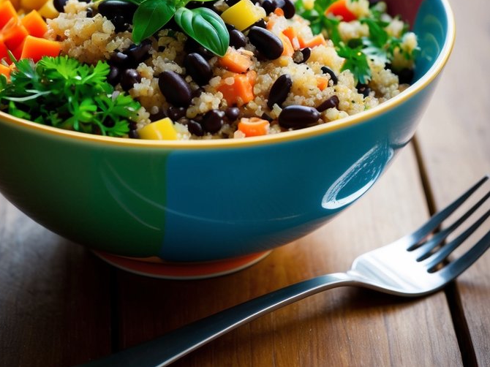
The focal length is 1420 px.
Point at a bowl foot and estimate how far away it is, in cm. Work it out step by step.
Pixel: (180, 265)
Edge pixels: (93, 253), (265, 256)
Apparent size = √((265 − 93)² + (256 − 253)²) = 172 px
Physical size ≈ 5.7 cm
Distance from the camera = focal length × physical size ÷ apparent size = 1420 × 5.7 ÷ 172 = 47.1 cm
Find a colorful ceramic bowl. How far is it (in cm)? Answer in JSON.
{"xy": [205, 174], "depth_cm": 41.8}
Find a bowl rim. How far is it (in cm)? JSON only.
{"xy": [177, 142], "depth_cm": 41.5}
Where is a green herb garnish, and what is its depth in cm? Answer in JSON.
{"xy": [59, 95], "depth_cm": 44.6}
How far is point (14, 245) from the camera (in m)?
0.48
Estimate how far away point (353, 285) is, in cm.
45.9
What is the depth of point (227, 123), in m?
0.45
